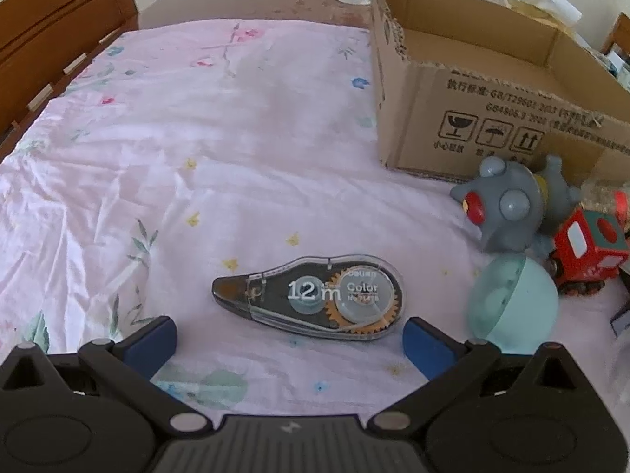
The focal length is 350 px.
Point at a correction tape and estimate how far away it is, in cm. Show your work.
Position in the image: (349, 296)
Edges: (214, 297), (403, 297)
Apparent span = 403 - 214 = 189 px
Physical span ≈ 8.6 cm
Distance from the camera = focal length × physical span / apparent span = 350 × 8.6 / 189 = 15.9 cm
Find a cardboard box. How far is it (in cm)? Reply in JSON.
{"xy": [473, 79], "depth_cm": 14.4}
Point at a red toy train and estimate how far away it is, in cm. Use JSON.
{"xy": [584, 249], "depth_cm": 12.8}
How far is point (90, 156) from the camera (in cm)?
21.4
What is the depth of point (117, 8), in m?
0.410
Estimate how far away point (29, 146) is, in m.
0.227
